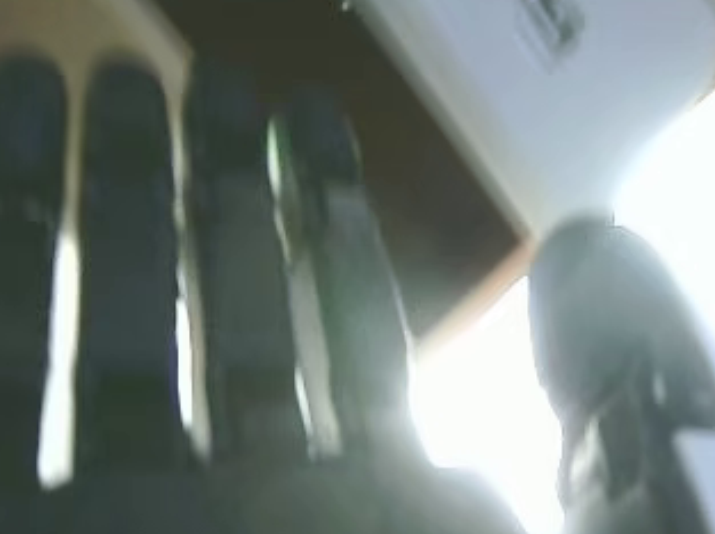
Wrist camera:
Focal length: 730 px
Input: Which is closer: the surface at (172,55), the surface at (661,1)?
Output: the surface at (172,55)
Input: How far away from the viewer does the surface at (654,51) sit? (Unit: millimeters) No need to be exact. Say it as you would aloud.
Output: three hundred sixty-eight millimetres
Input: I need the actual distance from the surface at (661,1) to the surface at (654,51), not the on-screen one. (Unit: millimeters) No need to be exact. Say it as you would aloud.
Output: thirty-one millimetres
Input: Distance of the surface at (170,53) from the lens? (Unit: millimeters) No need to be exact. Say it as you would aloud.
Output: two hundred forty-six millimetres
